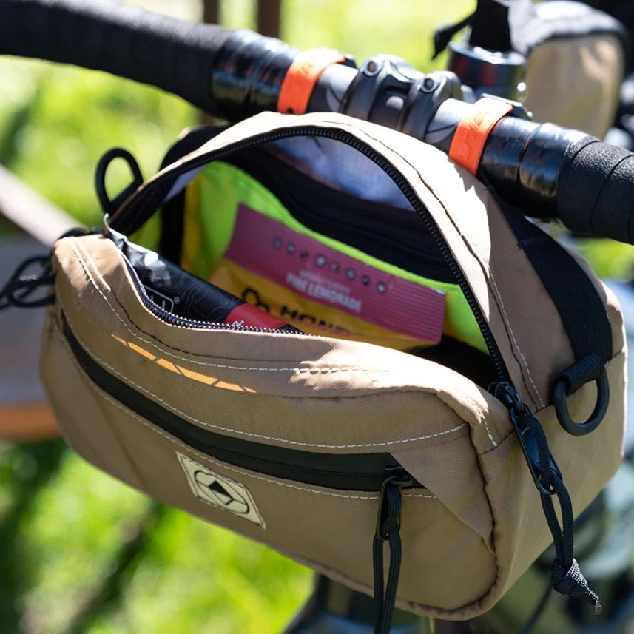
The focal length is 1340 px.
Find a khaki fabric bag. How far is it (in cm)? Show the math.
Pixel: (339, 398)
Edge pixels: (46, 340), (618, 451)
Size in the image = √((618 − 46)² + (451 − 340)²) = 583 px
Physical size ≈ 22.0 cm
Distance from the camera = focal length × physical size / size in the image = 1340 × 22.0 / 583 = 50.6 cm
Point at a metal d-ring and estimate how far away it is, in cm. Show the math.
Pixel: (593, 416)
Edge pixels: (557, 419), (609, 390)
Size in the image = √((609 − 557)² + (419 − 390)²) = 60 px
Physical size ≈ 2.2 cm
Distance from the camera = focal length × physical size / size in the image = 1340 × 2.2 / 60 = 49.1 cm
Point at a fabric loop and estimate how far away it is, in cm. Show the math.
Pixel: (582, 372)
Edge pixels: (566, 384), (601, 359)
Size in the image = √((601 − 566)² + (384 − 359)²) = 43 px
Physical size ≈ 1.6 cm
Distance from the camera = focal length × physical size / size in the image = 1340 × 1.6 / 43 = 49.9 cm
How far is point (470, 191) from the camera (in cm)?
50.7
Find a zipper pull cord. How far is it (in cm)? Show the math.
Pixel: (548, 490)
Edge pixels: (510, 385), (597, 609)
Size in the image = √((597 − 510)² + (609 − 385)²) = 240 px
Physical size ≈ 8.6 cm
Distance from the camera = focal length × physical size / size in the image = 1340 × 8.6 / 240 = 48.0 cm
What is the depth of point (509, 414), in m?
0.48
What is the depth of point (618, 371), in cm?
53.3
